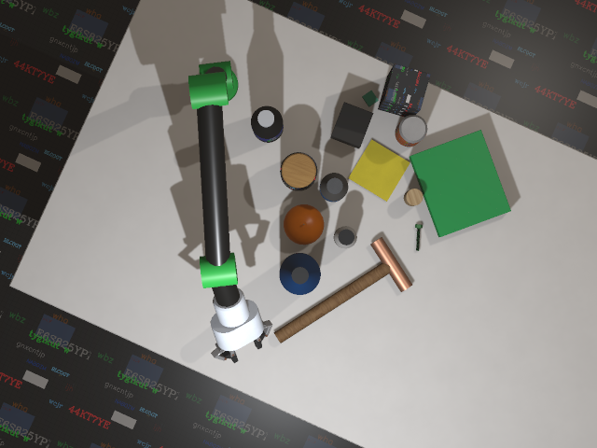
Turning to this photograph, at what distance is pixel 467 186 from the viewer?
3139mm

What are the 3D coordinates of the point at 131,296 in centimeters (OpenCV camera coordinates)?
(-32.3, 14.0, 317.9)

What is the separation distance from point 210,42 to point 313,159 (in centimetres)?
30.3

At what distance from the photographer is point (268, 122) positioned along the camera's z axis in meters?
2.952

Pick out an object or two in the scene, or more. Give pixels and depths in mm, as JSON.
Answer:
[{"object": "box", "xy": [352, 125], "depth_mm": 3115}, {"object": "cylinder", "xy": [413, 197], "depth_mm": 3111}]

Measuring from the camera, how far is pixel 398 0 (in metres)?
3.968

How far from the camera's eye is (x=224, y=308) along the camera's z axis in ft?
9.070

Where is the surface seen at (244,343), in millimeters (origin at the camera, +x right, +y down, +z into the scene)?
(-92, 205, 2825)

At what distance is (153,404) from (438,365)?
100.9 cm

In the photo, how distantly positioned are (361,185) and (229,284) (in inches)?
21.33

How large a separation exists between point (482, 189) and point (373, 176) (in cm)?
21.2

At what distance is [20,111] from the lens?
3963mm

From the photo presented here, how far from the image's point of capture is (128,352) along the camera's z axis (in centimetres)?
395.8

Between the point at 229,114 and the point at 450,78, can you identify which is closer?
the point at 229,114

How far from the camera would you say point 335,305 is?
3.157 meters

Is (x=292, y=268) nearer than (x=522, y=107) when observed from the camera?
Yes

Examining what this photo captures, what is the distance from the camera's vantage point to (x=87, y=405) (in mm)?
3956

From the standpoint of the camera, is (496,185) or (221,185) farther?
(496,185)
